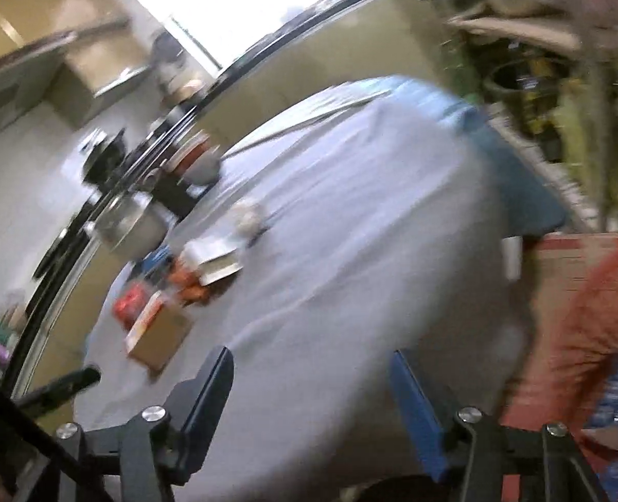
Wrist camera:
1. Tell me how far into the scene point (x=428, y=226) sits, measured from the camera.
21.5 cm
2. what is distance between point (x=269, y=453) and point (x=335, y=47)
160.5 cm
3. Tell me how far into the scene point (x=403, y=426) sits, measured from the camera.
17.8 cm
4. Tell me the depth offset from point (x=292, y=360) to point (x=531, y=339).
4.7 cm
5. Is point (x=335, y=47) or point (x=339, y=99) the nearer one?
Point (x=339, y=99)
6. How far is point (x=269, y=453) from where the picture was taken?
17.8 cm
7. How far from point (x=403, y=426) is point (x=531, y=339)?
20.1 cm
